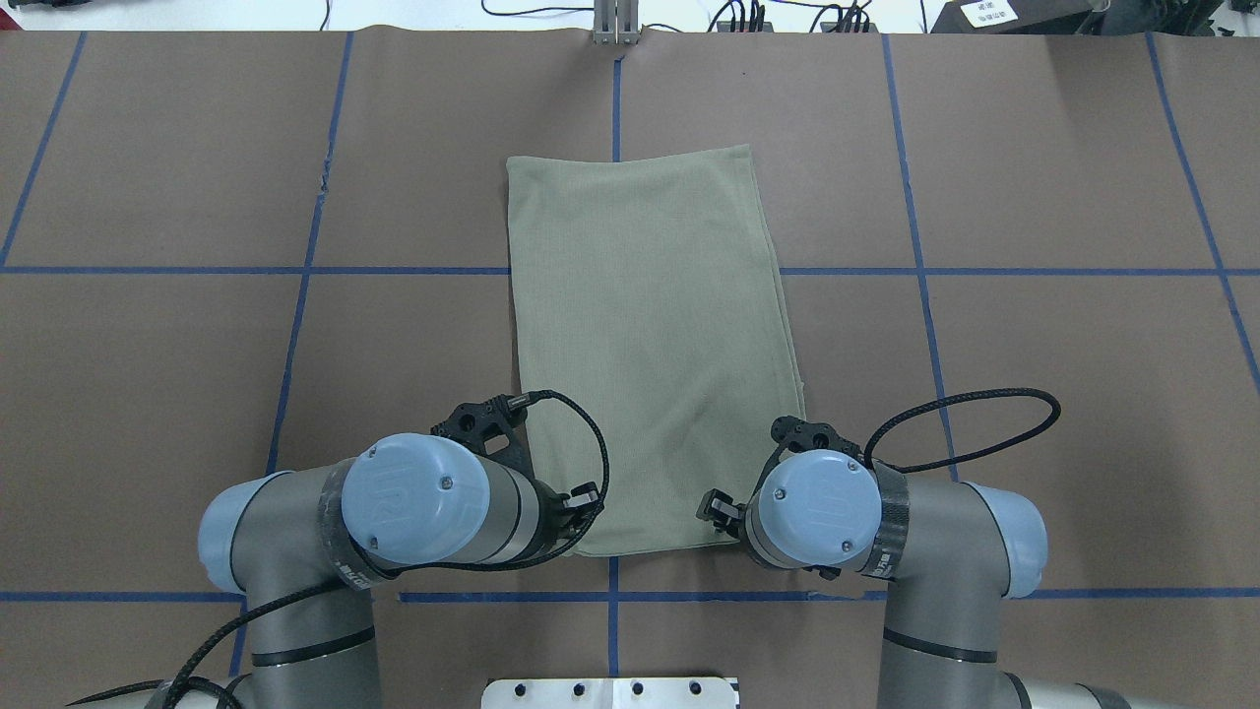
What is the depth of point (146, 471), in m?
0.797
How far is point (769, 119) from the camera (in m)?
0.984
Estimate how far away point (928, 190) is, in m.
0.942
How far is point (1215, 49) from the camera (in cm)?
103.9
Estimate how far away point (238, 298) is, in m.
0.885
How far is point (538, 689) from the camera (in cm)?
71.0
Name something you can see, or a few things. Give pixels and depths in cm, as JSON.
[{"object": "aluminium frame post", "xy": [615, 22], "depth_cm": 99.1}]
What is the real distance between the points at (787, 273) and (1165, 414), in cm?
48.4
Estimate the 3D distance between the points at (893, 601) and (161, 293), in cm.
91.7
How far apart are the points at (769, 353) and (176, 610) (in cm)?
72.3
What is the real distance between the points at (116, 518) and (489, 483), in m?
0.602
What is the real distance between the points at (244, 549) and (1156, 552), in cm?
92.0
